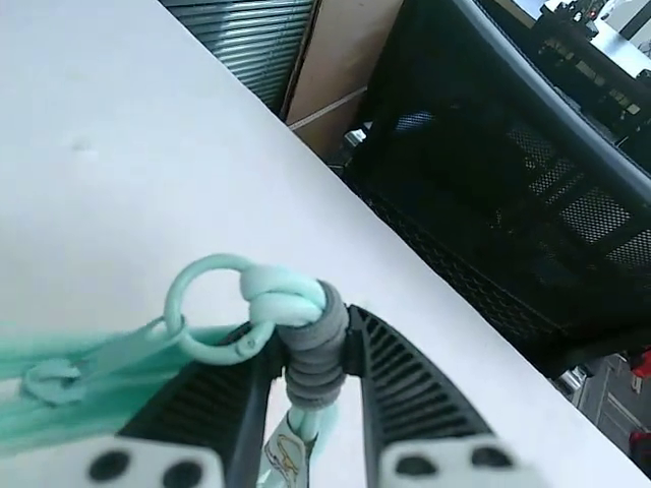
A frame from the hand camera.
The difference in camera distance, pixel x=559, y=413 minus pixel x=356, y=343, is 30 centimeters.
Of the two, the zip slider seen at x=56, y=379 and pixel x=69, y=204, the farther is pixel x=69, y=204.
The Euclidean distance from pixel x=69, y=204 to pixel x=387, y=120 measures 38 centimeters.
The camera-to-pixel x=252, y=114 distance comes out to 48 centimeters.
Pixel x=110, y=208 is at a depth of 35 centimeters.
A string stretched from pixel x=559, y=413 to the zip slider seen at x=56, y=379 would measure 43 centimeters.
